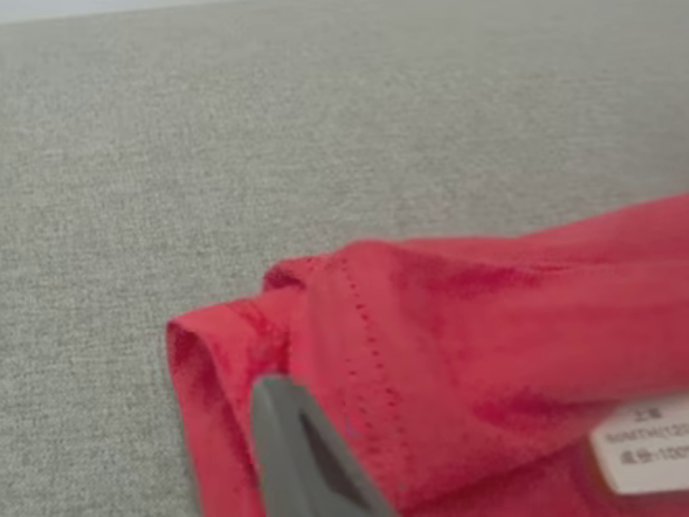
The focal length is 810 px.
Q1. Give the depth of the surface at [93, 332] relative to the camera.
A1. 0.197 m

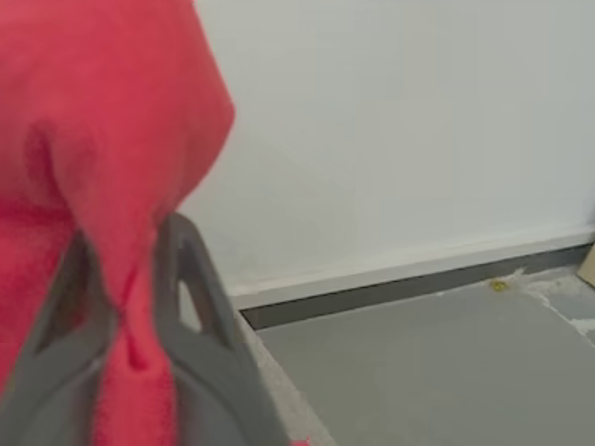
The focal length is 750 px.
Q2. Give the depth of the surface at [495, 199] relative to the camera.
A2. 0.939 m

